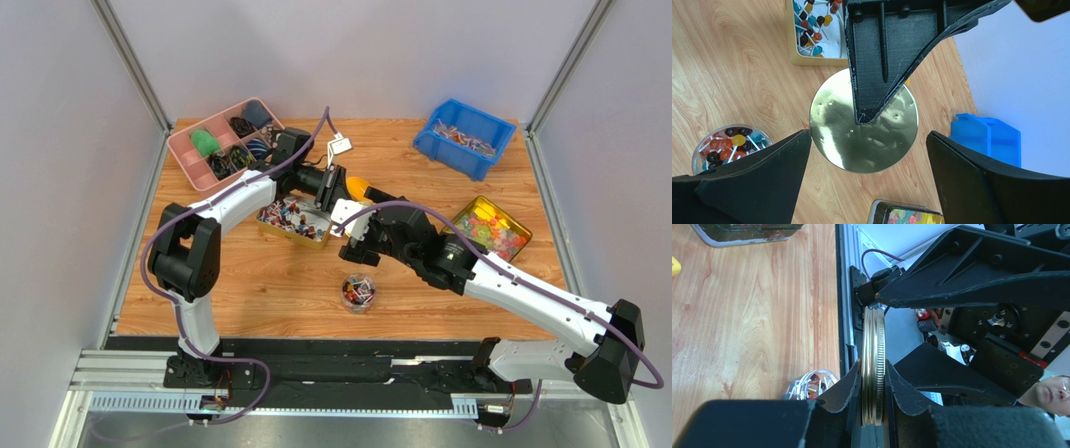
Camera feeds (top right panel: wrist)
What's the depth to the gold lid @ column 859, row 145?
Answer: roughly 147 millimeters
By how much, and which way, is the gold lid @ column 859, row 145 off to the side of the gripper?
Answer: 6 millimeters left
